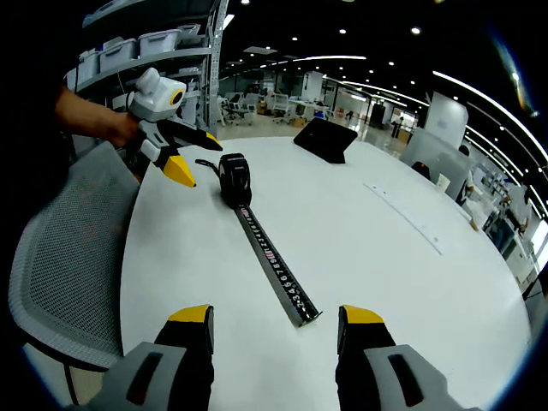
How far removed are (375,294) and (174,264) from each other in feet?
0.941

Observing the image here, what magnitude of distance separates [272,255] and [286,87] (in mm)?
6171

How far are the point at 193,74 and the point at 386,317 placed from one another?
226.5cm

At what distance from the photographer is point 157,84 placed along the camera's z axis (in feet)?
0.518

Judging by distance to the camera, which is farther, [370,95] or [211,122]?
[370,95]

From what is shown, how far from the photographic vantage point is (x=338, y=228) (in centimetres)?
31.5

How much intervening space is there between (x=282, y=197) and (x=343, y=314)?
29.6cm

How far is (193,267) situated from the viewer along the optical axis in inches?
8.62

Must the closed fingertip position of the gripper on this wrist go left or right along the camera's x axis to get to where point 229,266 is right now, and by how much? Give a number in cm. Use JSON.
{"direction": "left", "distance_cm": 6.6}

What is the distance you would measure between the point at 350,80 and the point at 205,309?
6772mm

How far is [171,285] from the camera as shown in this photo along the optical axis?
0.630 feet

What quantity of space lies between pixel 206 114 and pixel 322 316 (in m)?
1.208

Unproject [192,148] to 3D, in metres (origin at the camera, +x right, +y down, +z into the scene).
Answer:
(-0.291, -0.242, 0.555)

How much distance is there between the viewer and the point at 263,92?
14.957ft

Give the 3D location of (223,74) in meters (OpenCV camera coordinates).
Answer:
(-1.621, -4.492, 4.231)

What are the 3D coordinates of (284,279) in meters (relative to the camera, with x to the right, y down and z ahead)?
(0.011, 0.076, 0.216)

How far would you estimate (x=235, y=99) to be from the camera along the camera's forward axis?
3.454 metres

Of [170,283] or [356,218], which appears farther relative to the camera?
[356,218]

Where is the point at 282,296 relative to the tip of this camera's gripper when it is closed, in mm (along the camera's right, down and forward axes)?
(4, 31, 75)

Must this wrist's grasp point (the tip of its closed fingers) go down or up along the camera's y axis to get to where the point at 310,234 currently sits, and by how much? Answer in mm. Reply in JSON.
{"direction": "up", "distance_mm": 35}

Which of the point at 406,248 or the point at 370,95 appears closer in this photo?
the point at 406,248

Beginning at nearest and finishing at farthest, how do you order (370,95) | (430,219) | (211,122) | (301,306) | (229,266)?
(301,306), (229,266), (430,219), (211,122), (370,95)

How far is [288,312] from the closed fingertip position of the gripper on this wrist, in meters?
0.082

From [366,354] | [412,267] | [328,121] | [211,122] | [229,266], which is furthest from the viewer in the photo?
[211,122]

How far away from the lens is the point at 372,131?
414.5 centimetres

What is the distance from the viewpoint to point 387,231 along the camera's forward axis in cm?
32.7

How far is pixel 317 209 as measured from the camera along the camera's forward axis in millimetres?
351
